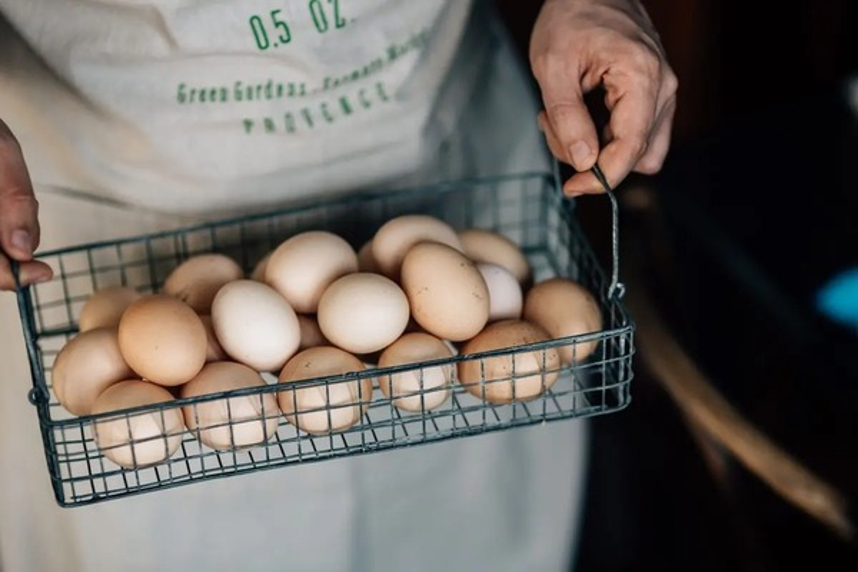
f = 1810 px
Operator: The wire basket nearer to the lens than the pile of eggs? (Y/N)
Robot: N
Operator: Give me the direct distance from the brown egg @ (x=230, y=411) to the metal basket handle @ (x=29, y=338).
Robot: 11.5 cm
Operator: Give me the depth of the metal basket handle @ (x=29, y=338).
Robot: 89.8 cm
